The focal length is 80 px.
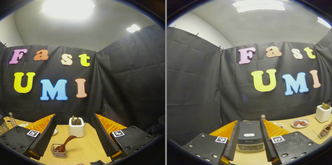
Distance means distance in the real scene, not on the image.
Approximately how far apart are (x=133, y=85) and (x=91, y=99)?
2.159ft

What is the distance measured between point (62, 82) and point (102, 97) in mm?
663

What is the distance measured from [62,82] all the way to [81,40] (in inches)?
65.15

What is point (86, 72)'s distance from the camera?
4.118ft

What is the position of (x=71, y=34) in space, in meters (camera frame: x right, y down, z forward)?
(-0.285, -1.586, 1.689)

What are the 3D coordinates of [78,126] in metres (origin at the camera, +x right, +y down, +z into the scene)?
(-0.021, 0.382, 0.472)

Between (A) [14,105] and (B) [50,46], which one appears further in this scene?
(B) [50,46]

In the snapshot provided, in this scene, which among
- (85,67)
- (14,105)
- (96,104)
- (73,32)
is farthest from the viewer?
(73,32)

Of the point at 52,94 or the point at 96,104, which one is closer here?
the point at 52,94

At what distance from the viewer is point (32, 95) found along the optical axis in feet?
2.658

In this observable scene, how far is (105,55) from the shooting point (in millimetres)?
1242

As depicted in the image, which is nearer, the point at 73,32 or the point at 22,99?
the point at 22,99

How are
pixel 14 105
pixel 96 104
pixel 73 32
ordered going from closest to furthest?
1. pixel 14 105
2. pixel 96 104
3. pixel 73 32

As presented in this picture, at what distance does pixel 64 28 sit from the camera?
1510 millimetres

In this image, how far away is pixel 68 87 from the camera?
41.37 inches

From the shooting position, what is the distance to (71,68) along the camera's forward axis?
3.852 ft

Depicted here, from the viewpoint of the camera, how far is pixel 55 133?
48.7 cm

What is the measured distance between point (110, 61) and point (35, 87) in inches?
47.70

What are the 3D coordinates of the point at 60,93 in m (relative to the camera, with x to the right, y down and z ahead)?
(-0.295, 0.173, 0.979)

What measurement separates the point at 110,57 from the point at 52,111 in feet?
4.197

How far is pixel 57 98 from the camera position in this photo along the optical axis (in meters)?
0.945

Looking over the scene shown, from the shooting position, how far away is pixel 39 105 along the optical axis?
0.825 meters

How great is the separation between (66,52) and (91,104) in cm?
110.2
